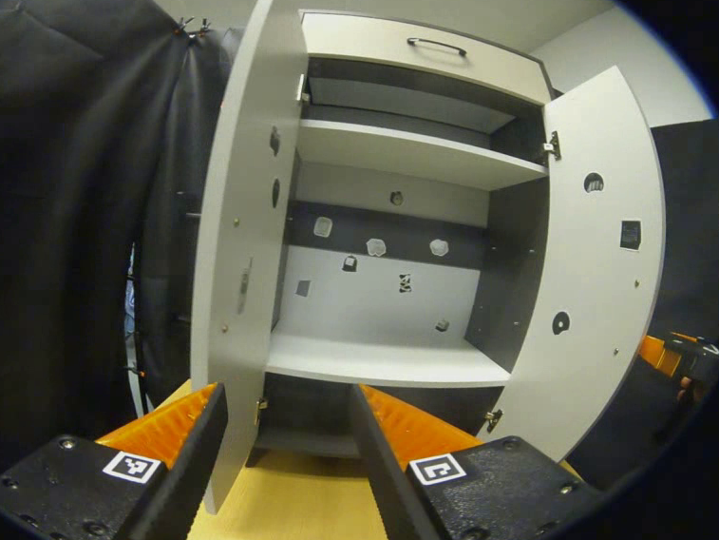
The grey cabinet seen at <388, 356> is at a depth of 56.0 centimeters.
The distance between the lens and point <527, 228> is 54.4 centimeters.
Comparing point <352, 132> and point <401, 163>, the more distant object is point <401, 163>.
